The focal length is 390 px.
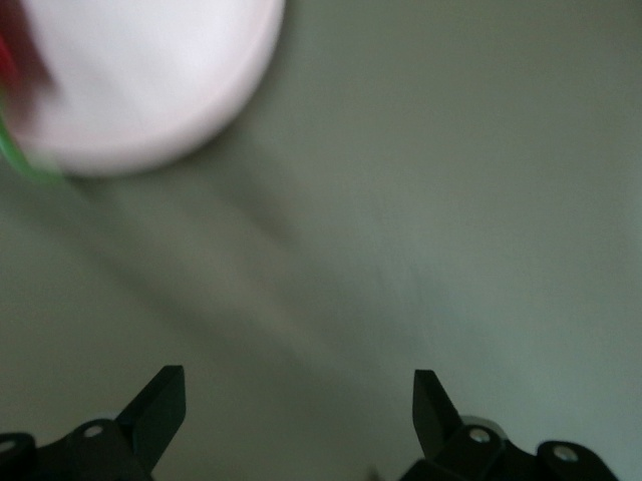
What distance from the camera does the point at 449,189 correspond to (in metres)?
0.260

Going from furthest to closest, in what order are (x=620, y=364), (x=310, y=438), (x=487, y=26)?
(x=620, y=364)
(x=310, y=438)
(x=487, y=26)

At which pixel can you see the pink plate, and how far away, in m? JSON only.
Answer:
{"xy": [151, 80], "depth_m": 0.208}

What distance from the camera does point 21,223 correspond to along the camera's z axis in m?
0.225

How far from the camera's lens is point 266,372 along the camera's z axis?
0.899ft

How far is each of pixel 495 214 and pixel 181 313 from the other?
22.3 cm

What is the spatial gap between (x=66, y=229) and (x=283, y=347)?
6.06 inches

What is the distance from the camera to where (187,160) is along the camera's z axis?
0.749 ft

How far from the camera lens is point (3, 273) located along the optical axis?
230mm

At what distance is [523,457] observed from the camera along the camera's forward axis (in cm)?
10.3

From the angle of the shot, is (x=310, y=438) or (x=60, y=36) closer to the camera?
(x=60, y=36)

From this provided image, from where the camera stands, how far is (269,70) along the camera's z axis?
0.222m

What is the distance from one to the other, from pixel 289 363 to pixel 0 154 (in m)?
0.213

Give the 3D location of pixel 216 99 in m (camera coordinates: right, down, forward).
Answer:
(-0.058, -0.078, 0.207)

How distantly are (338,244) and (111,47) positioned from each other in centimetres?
16.9

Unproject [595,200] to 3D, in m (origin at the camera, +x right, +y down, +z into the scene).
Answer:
(0.197, -0.032, 0.280)

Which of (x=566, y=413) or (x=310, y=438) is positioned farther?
(x=566, y=413)

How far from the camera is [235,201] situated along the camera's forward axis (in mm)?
239
